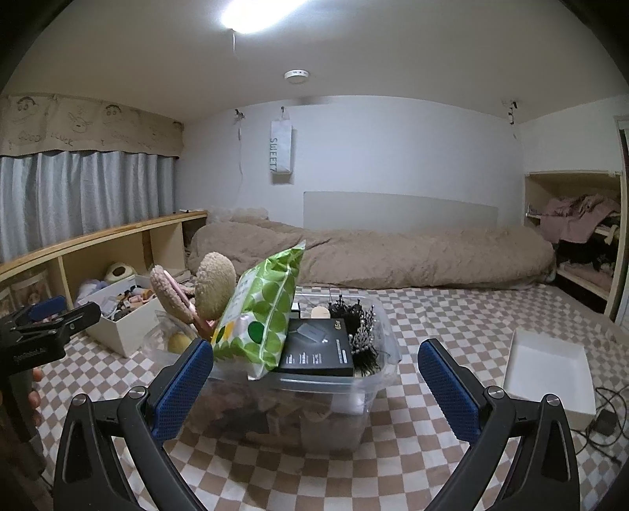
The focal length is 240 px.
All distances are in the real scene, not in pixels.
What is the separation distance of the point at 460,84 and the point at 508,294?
103.8 centimetres

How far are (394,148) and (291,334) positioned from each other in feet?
4.056

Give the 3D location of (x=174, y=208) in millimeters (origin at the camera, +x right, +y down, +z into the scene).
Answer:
(-970, -421, 1423)

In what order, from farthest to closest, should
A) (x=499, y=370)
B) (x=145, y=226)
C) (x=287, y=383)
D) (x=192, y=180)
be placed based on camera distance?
1. (x=192, y=180)
2. (x=145, y=226)
3. (x=499, y=370)
4. (x=287, y=383)

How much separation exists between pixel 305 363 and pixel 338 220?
3.718 ft

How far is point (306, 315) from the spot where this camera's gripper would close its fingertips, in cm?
27.5

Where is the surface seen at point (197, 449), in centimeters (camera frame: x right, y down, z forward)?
(-20.5, 31.0, 29.9)

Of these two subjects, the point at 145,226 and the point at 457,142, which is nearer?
the point at 145,226

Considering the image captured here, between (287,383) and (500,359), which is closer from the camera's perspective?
(287,383)

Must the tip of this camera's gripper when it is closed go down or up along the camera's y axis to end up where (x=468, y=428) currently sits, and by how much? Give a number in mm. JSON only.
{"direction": "down", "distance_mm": 20}

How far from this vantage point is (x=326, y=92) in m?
1.071

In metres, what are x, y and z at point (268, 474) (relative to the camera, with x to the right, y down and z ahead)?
(-0.074, 0.315, 0.272)

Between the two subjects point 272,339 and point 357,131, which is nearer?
point 272,339

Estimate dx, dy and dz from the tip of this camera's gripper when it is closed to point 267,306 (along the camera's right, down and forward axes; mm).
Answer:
(-57, 5, 144)

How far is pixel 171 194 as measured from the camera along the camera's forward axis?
1.350 meters

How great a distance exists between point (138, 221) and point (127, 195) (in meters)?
0.171

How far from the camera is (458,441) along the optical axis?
0.967ft

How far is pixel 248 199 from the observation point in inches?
53.57

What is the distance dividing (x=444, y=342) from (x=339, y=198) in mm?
939

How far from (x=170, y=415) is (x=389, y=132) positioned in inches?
56.52

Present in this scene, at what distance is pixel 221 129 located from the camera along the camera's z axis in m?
1.253

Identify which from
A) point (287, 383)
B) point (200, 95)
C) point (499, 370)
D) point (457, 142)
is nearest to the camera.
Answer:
point (287, 383)

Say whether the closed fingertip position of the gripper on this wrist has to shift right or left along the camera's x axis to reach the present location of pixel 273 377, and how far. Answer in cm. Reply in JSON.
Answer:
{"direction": "left", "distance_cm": 5.0}

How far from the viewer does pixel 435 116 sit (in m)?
1.075

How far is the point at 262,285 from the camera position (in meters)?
0.278

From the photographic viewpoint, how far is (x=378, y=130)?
3.800 feet

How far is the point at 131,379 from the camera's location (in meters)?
0.418
